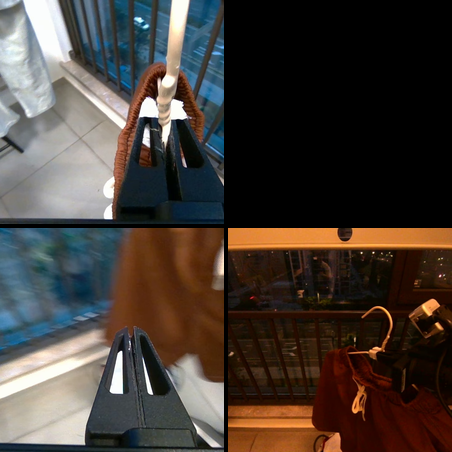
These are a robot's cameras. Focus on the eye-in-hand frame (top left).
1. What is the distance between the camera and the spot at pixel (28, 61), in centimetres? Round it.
The depth is 101 cm.
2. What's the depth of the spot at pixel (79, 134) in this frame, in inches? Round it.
Somewhere near 64 in.
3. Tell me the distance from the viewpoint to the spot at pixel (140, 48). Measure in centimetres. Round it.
That's 97 cm.
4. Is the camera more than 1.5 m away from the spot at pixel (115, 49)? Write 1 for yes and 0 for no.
0
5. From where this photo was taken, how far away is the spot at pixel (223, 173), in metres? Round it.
Approximately 0.93 m.
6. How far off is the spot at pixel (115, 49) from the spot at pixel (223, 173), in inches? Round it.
roughly 35 in
